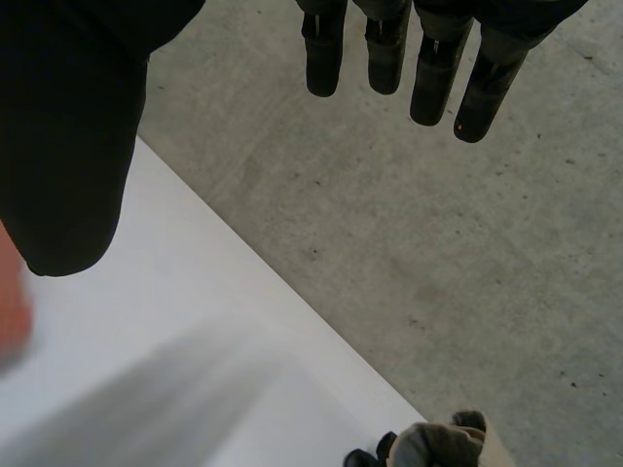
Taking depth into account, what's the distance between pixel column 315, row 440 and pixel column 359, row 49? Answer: 56.4 centimeters
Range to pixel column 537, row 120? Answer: 56.3 centimeters
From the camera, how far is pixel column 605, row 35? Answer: 53.3 centimeters
